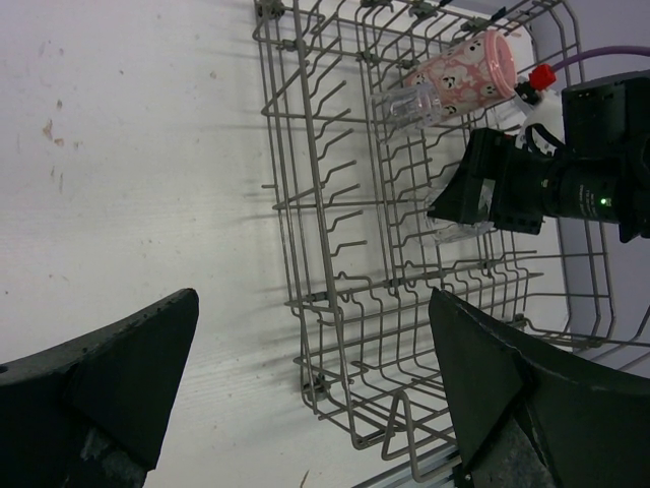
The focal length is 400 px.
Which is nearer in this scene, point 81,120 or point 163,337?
point 163,337

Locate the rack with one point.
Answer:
(325, 214)

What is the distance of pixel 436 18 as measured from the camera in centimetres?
60.2

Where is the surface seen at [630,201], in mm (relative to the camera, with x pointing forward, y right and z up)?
(307, 235, 36)

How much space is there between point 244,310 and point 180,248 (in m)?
0.103

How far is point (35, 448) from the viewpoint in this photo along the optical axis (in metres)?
0.070

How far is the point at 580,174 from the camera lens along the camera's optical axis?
338 mm

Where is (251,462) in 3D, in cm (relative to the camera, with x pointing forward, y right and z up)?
(46.4, -9.4, -25.3)

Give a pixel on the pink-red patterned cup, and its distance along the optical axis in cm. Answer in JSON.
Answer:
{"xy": [462, 82], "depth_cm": 48.8}

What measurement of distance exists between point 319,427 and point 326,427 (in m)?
0.011

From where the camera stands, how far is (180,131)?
45.0 cm

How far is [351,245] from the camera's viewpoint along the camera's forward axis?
54.8 cm

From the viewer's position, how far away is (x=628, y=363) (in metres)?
0.720

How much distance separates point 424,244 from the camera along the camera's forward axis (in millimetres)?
595

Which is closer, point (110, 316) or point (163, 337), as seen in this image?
point (163, 337)

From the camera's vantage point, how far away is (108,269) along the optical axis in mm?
406

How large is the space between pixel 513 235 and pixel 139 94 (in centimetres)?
61.1

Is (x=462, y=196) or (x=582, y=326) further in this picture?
(x=582, y=326)

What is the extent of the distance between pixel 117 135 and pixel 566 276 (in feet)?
2.644
